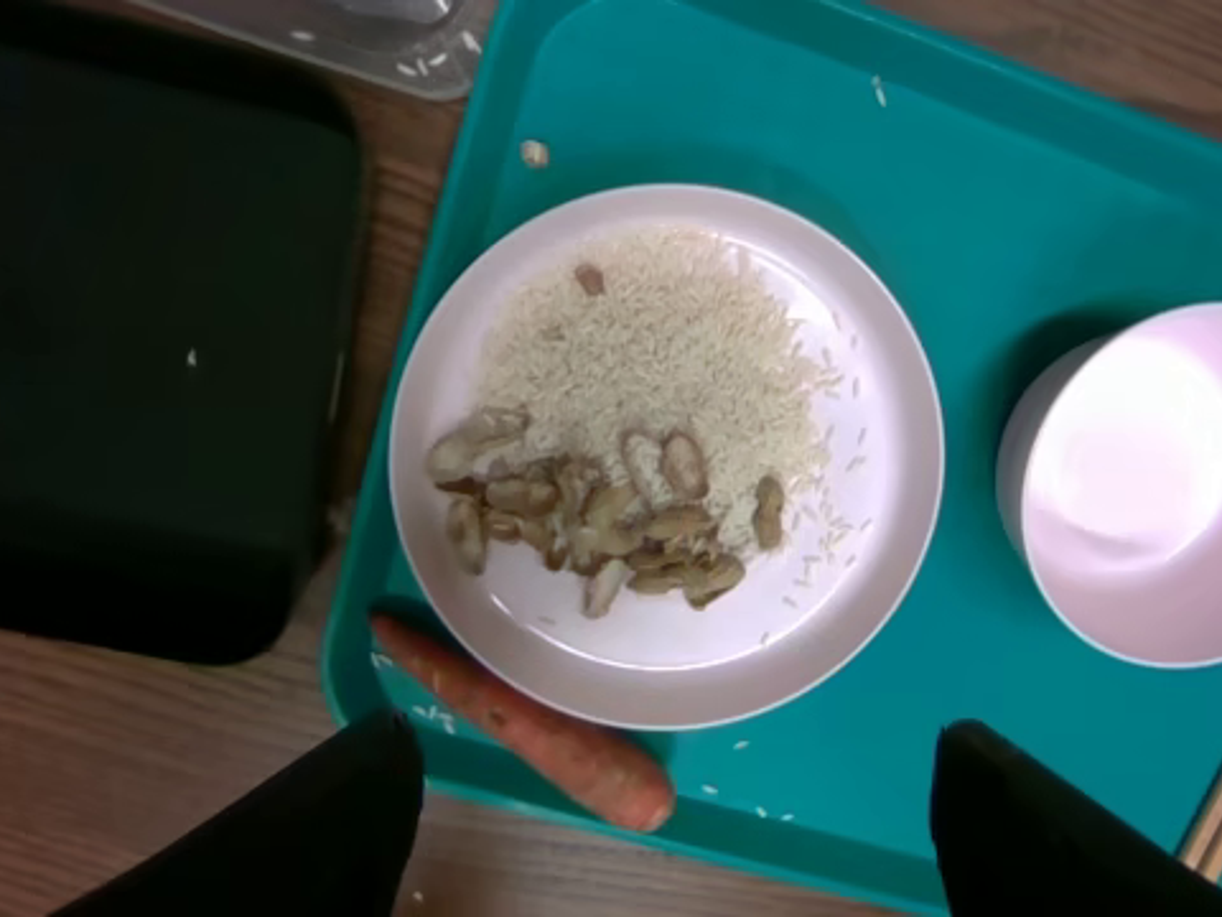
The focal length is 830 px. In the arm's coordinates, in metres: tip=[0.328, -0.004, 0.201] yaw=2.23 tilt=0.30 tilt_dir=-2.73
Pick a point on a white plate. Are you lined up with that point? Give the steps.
White plate: at (663, 666)
Spot straight below the gripper: (632, 471)
Error right in the picture ≈ 0.013 m
Error up in the picture ≈ -0.077 m
Picture right, in the arm's axes = (cos(yaw), sin(yaw)) = (cos(2.23), sin(2.23)) = (-0.612, 0.790)
Picture up, in the arm's axes = (-sin(yaw), cos(yaw)) = (-0.790, -0.612)
Move = error right * picture right + error up * picture up = 0.013 * (-0.612, 0.790) + (-0.077) * (-0.790, -0.612) = (0.053, 0.057) m
New position = tip + move = (0.328, -0.004) + (0.053, 0.057) = (0.381, 0.053) m
Distance to move = sqrt(0.053^2 + 0.057^2) = 0.078 m
Lined up (within 0.02 m)? 0.078 >= 0.02, so no
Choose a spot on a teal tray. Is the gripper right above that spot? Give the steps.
Teal tray: at (1047, 217)
Spot straight below the gripper: (632, 471)
Error right in the picture ≈ 0.147 m
Error up in the picture ≈ 0.089 m
Picture right, in the arm's axes = (cos(yaw), sin(yaw)) = (cos(2.23), sin(2.23)) = (-0.612, 0.790)
Picture up, in the arm's axes = (-sin(yaw), cos(yaw)) = (-0.790, -0.612)
Move = error right * picture right + error up * picture up = 0.147 * (-0.612, 0.790) + 0.089 * (-0.790, -0.612) = (-0.160, 0.062) m
New position = tip + move = (0.328, -0.004) + (-0.160, 0.062) = (0.168, 0.058) m
Distance to move = sqrt((-0.160)^2 + 0.062^2) = 0.172 m
Lined up (within 0.02 m)? 0.172 >= 0.02, so no
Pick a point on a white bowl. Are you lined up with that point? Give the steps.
White bowl: at (1190, 447)
Spot straight below the gripper: (632, 471)
Error right in the picture ≈ 0.206 m
Error up in the picture ≈ 0.008 m
Picture right, in the arm's axes = (cos(yaw), sin(yaw)) = (cos(2.23), sin(2.23)) = (-0.612, 0.790)
Picture up, in the arm's axes = (-sin(yaw), cos(yaw)) = (-0.790, -0.612)
Move = error right * picture right + error up * picture up = 0.206 * (-0.612, 0.790) + 0.008 * (-0.790, -0.612) = (-0.132, 0.158) m
New position = tip + move = (0.328, -0.004) + (-0.132, 0.158) = (0.196, 0.154) m
Distance to move = sqrt((-0.132)^2 + 0.158^2) = 0.206 m
Lined up (within 0.02 m)? 0.206 >= 0.02, so no
